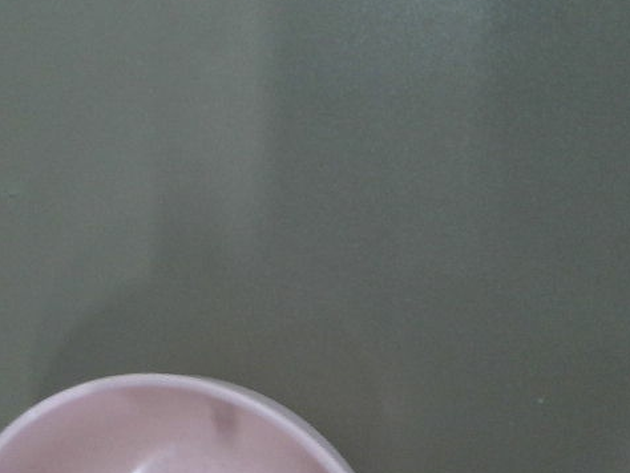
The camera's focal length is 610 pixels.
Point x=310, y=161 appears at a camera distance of 21.3 centimetres.
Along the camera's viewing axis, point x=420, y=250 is 20.7 centimetres out.
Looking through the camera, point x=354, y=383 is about 20.9 centimetres away.
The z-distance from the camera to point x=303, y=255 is 21.3 centimetres.
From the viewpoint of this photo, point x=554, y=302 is 20.0 centimetres away.
